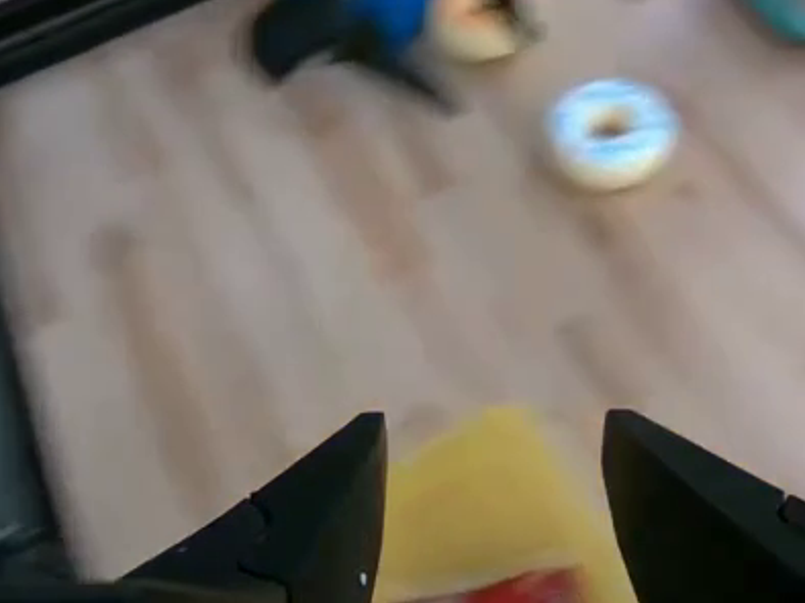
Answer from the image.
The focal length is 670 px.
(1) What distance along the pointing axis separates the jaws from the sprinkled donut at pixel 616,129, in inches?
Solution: around 15.0 inches
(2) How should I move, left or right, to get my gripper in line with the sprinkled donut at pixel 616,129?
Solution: right
